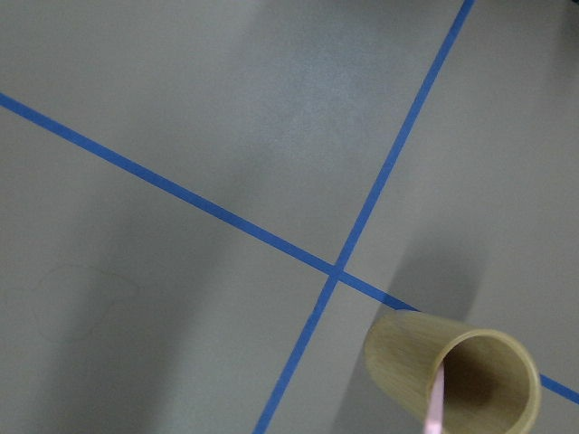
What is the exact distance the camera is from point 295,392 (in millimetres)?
380

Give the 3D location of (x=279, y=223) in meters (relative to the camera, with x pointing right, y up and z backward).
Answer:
(-0.011, -0.008, -0.394)

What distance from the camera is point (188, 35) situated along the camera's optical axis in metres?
0.400

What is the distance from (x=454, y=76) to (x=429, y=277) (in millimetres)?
213

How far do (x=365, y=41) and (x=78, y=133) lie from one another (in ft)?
0.960

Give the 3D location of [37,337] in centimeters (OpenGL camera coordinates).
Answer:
(-21.3, -10.3, -35.1)

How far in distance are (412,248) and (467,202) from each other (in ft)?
0.253

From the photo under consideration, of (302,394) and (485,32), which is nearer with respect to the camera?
(302,394)

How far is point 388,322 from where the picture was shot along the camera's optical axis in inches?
14.74

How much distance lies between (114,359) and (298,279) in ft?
0.572

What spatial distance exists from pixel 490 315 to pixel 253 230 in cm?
25.2

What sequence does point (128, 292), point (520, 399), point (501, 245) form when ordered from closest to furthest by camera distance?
1. point (520, 399)
2. point (128, 292)
3. point (501, 245)

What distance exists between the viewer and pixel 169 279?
37.3cm

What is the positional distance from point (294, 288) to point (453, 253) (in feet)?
0.543

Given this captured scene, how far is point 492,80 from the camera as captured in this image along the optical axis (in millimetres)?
448

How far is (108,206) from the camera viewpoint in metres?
0.371

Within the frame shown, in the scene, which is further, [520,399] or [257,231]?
[257,231]

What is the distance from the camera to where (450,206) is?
1.393 ft

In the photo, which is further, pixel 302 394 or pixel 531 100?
pixel 531 100

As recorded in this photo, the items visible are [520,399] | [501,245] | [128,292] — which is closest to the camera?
[520,399]

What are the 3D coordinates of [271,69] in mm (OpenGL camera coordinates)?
(-18, 144, -410)

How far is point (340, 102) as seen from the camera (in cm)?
41.8

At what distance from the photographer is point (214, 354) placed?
0.373 metres
